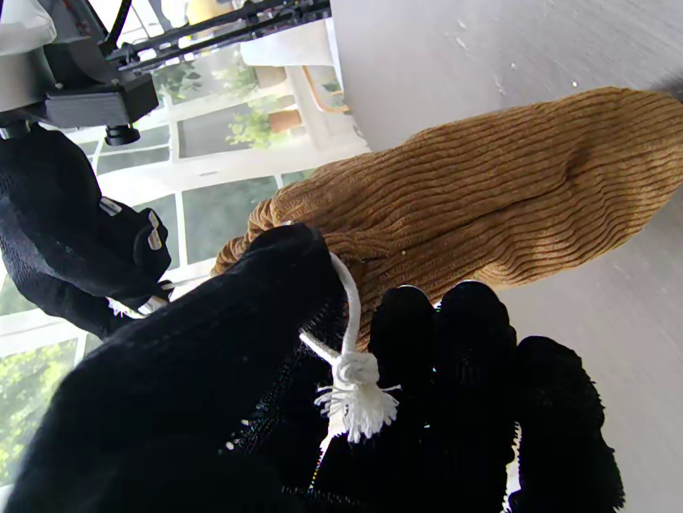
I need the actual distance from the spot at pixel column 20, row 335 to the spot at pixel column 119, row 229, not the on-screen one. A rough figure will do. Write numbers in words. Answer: Five hundred seventy-three millimetres
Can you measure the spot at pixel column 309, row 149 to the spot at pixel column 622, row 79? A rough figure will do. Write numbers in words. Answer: Seven hundred one millimetres
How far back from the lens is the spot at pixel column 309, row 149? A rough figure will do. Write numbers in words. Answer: Eight hundred sixty millimetres
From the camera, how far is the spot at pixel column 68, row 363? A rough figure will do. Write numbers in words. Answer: Five hundred ninety-four millimetres
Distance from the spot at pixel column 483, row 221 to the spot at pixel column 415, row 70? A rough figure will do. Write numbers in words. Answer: Four hundred three millimetres
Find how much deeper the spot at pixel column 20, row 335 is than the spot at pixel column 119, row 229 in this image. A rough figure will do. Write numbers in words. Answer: Three hundred ninety-one millimetres
